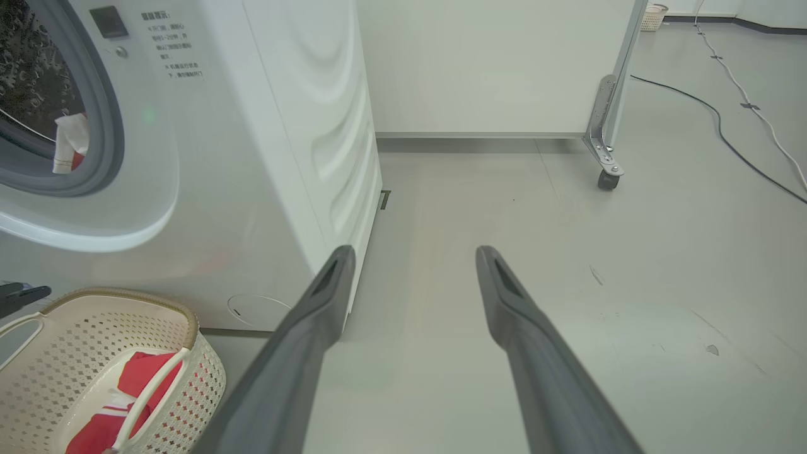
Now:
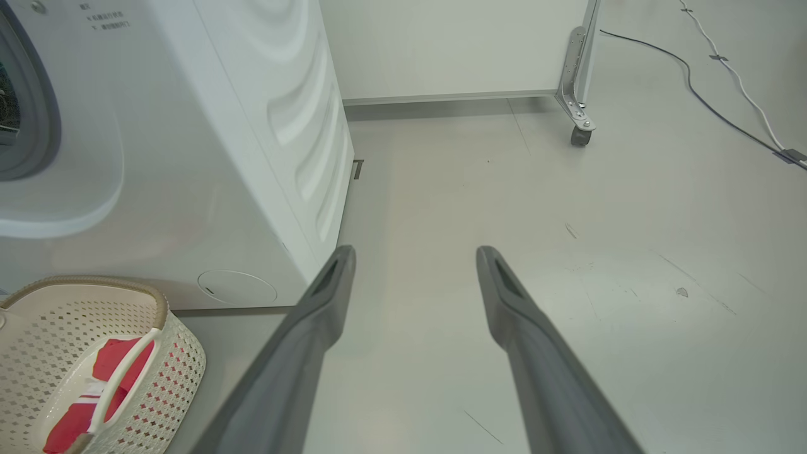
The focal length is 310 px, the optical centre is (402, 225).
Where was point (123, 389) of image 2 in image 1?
[149, 408]
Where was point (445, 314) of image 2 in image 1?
[465, 355]
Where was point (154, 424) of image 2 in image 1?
[172, 443]
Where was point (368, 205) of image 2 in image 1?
[393, 236]
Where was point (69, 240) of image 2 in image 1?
[113, 255]
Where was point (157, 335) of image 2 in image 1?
[186, 355]
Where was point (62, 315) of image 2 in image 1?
[94, 324]
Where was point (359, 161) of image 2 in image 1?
[386, 192]
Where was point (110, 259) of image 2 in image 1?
[149, 275]
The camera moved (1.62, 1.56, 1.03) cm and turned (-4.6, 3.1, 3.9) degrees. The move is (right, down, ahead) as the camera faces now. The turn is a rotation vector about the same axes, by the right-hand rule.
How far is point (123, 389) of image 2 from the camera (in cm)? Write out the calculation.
In image 1: (149, 408)
Lens distortion: too large to triangulate
Depth by eye ≈ 32.0 cm
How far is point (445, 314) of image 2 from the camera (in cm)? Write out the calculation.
In image 1: (465, 355)
Lens distortion: small
With the camera's turn undone = (465, 355) rotated by (4.6, -3.1, -3.9) degrees = (454, 322)
Disparity in x = 454 − 445 = 9 px, too small to triangulate
Depth by eye ≈ 48.7 cm
